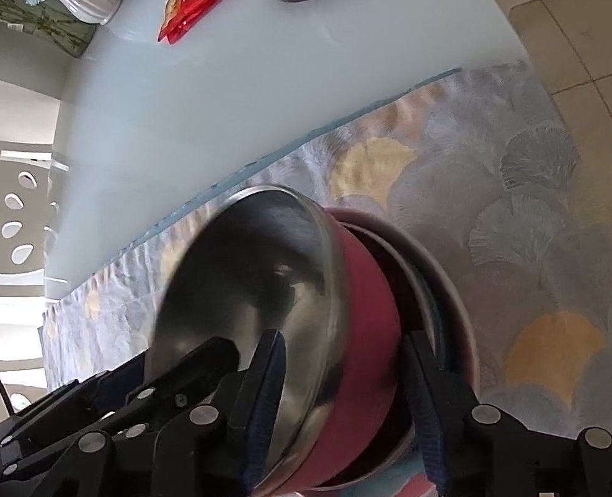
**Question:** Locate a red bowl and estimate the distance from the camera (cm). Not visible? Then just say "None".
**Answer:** (366,321), 10 centimetres

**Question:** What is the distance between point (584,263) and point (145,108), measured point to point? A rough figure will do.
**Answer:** 45 centimetres.

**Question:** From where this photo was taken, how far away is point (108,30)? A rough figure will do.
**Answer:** 56 centimetres.

